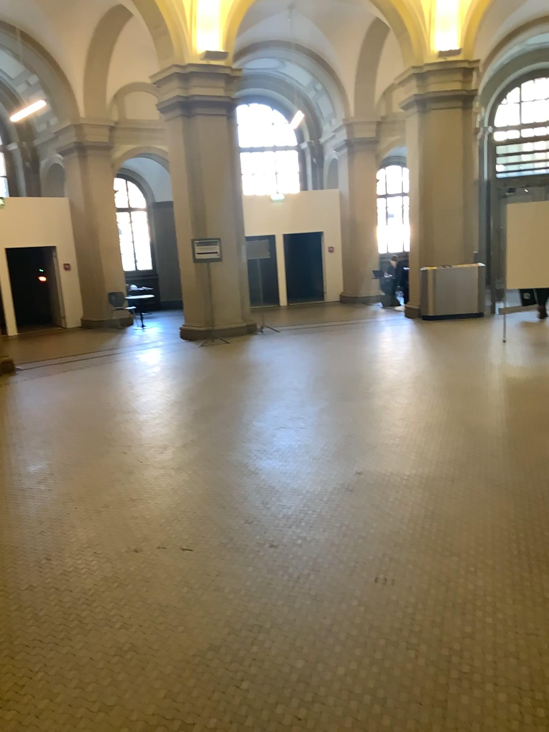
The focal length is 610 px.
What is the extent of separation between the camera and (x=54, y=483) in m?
4.22

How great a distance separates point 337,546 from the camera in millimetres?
3129

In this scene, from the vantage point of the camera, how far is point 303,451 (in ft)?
15.0

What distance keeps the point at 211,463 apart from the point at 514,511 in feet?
6.91

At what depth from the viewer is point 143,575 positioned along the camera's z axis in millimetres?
2943

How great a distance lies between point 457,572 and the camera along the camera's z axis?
282 centimetres

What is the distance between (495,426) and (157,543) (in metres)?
2.87

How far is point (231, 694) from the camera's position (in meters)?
2.14

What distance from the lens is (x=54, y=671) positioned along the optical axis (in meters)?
2.30

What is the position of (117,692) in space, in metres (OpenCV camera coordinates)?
(-0.56, 1.20, 2.17)

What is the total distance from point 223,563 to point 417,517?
1.13 m

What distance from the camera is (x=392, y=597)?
2.64 metres

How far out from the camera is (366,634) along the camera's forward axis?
241cm

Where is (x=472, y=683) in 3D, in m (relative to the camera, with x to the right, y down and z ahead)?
(0.69, 1.13, 2.11)

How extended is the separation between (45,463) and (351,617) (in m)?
2.96

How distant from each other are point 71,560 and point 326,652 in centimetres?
149

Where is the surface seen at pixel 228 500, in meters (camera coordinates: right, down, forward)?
(-0.28, 0.89, 3.79)
